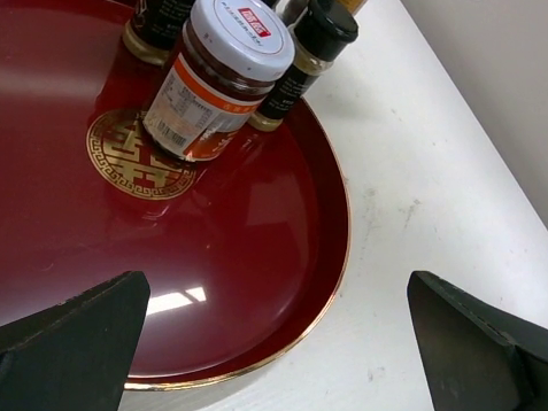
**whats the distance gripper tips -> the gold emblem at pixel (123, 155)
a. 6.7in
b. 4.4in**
a.

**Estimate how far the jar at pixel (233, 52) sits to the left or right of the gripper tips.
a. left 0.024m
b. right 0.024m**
a.

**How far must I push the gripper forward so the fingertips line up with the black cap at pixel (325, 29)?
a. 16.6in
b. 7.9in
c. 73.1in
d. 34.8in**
b.

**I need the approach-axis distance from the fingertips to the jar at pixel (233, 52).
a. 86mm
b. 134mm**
b.

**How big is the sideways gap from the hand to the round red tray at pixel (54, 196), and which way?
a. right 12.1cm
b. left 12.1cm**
b.

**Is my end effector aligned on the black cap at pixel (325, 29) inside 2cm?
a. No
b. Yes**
a.

